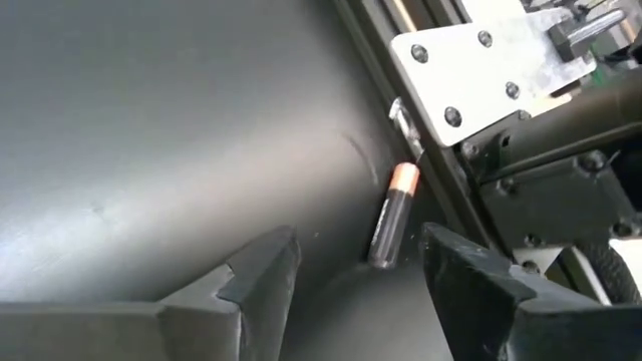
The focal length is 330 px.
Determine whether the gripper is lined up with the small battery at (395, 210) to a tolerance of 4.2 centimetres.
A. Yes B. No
A. Yes
